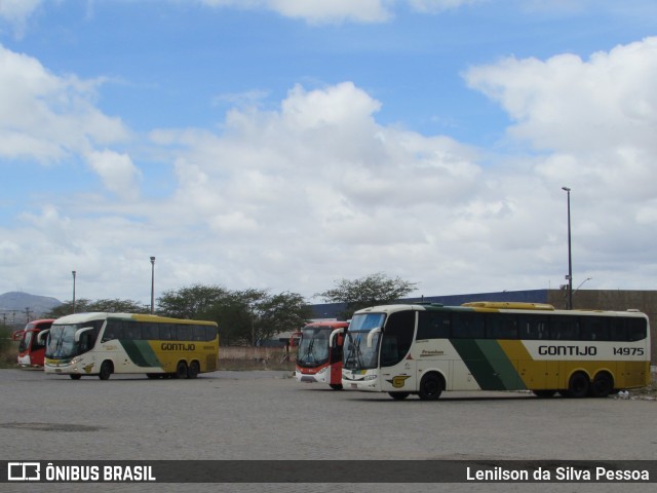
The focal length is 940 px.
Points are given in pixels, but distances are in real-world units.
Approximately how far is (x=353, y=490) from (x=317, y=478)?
0.98 meters

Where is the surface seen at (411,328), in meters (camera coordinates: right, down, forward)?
(2.58, 2.55, 29.45)

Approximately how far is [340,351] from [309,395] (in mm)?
5719

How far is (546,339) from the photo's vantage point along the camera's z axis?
32125 millimetres

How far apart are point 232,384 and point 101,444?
25.1m

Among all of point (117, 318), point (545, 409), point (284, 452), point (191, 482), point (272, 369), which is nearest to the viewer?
point (191, 482)

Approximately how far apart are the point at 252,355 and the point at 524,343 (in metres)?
46.9

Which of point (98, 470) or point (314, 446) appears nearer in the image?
point (98, 470)

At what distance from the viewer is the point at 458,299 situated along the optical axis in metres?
78.2

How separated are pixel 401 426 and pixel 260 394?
12305 mm

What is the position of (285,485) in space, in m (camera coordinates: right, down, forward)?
(-0.50, 2.79, 11.03)

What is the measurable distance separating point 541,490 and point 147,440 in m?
7.04

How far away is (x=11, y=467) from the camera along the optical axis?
38.6ft

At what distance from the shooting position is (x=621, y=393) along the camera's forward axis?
34469mm

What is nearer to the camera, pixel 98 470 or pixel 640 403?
pixel 98 470

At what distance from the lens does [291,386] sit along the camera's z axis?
38.9 m

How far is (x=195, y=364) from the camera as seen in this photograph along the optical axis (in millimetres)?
47438

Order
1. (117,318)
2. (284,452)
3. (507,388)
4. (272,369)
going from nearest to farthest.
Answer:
(284,452) < (507,388) < (117,318) < (272,369)

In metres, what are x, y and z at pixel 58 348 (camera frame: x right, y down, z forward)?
(-12.19, 4.60, 42.50)

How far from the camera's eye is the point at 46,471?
38.1 feet

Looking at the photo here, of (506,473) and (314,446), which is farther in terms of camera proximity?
(314,446)

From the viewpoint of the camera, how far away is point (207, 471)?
1198cm

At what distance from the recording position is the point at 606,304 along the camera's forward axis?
2761 inches
